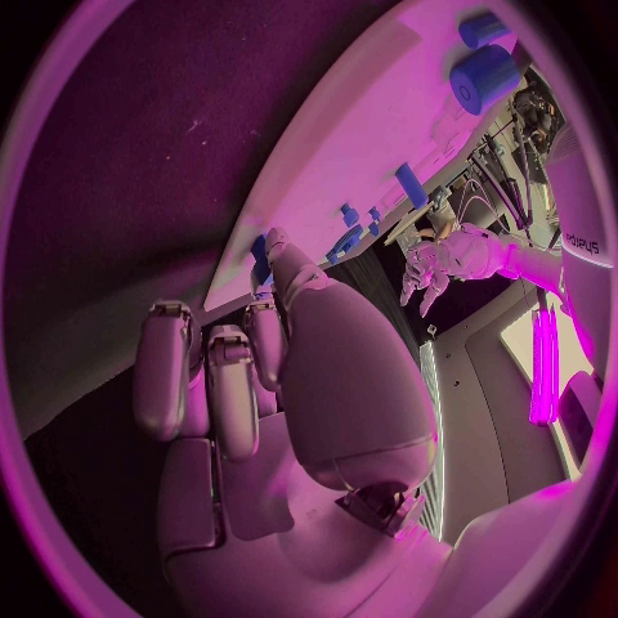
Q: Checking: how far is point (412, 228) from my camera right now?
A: From the lens, point (412, 228) is about 155.1 centimeters away.
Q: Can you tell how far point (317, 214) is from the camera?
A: Relative to the camera, point (317, 214) sits at a depth of 13.1 centimeters.
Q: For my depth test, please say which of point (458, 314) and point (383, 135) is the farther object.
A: Of point (458, 314) and point (383, 135), the one farther from the camera is point (458, 314).
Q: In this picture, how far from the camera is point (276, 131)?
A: The estimated depth of point (276, 131) from the camera is 6.4 centimeters.
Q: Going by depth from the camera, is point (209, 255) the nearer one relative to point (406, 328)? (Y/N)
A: Y
